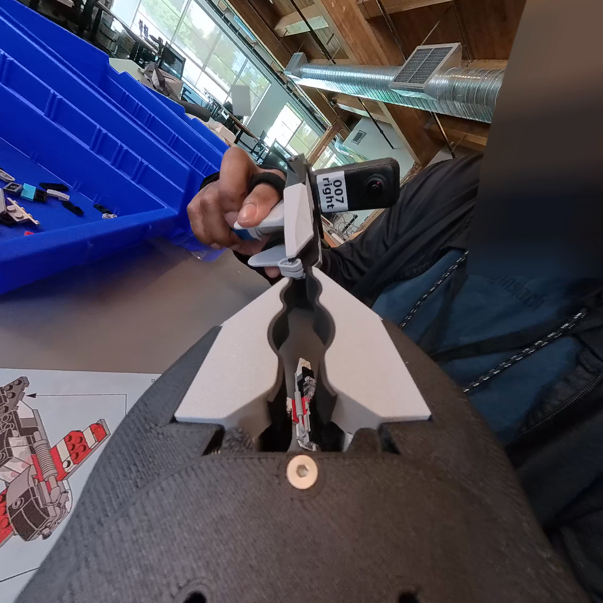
How far away does the blue bin seen at (98, 156) sit from the point where this was shot in millimeters?
Answer:
275 mm.
Does the camera see the instruction booklet seen at (49, 457) from a shorter distance than the point at (426, 560)? Yes or no?
Answer:
No.
Figure out whether the point at (35, 111) or the point at (136, 322) is nearer the camera.
Answer:
The point at (136, 322).
Identify whichever of the point at (37, 206) and the point at (342, 537) lies farther from the camera.
Answer:
The point at (37, 206).
Pick the farther one: the point at (385, 161) or the point at (46, 331).
Answer:
The point at (385, 161).
